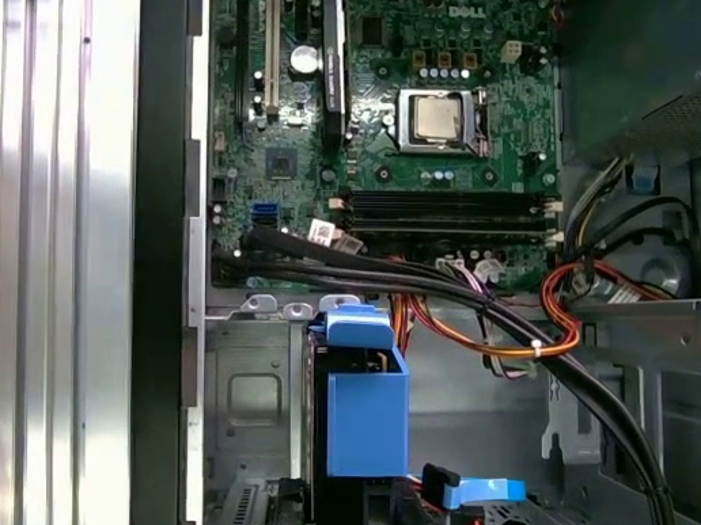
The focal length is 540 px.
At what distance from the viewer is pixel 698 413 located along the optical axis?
0.831 ft

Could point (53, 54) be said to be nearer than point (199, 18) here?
No

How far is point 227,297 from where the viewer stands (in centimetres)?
36.6

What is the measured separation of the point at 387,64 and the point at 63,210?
0.829 feet

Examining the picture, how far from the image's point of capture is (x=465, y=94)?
1.261ft

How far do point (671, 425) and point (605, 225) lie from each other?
0.548 ft

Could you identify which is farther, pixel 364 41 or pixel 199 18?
pixel 364 41

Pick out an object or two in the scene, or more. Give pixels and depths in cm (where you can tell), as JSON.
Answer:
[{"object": "disk", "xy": [366, 415], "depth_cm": 12.5}, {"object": "motherboard", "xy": [400, 107], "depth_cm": 38.0}, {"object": "cables", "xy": [495, 312]}]

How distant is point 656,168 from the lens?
0.409 m

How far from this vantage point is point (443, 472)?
0.647ft

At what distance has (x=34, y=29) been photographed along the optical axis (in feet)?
1.257

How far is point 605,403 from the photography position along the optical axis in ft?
0.911

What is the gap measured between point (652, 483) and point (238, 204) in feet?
0.932

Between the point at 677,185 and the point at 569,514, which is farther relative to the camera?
the point at 677,185

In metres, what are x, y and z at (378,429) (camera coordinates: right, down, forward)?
(0.006, 0.039, 0.125)

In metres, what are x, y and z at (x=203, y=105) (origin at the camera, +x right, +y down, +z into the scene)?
(-0.061, -0.065, 0.221)

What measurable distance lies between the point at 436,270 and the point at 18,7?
1.165ft

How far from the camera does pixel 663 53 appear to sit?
0.297 m
